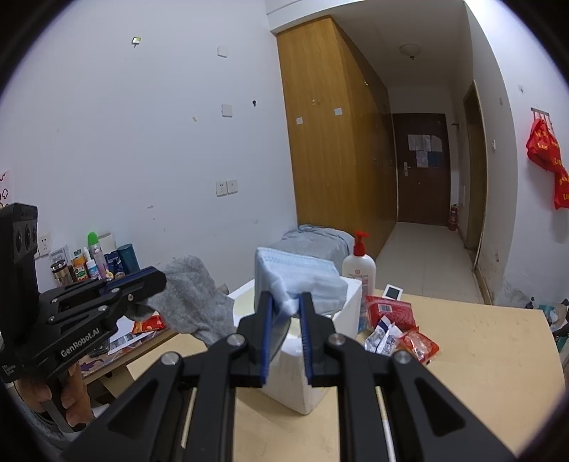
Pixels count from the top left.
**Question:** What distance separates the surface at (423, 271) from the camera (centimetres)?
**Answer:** 197.2 centimetres

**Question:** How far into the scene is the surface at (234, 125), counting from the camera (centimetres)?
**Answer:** 130.0 centimetres

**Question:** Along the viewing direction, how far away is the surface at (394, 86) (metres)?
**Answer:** 2.837 metres

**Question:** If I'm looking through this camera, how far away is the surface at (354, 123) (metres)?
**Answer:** 1.488 metres

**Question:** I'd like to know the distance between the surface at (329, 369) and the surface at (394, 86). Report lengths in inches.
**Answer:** 175.1 inches

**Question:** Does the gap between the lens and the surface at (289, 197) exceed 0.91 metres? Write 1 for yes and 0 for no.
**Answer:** 1

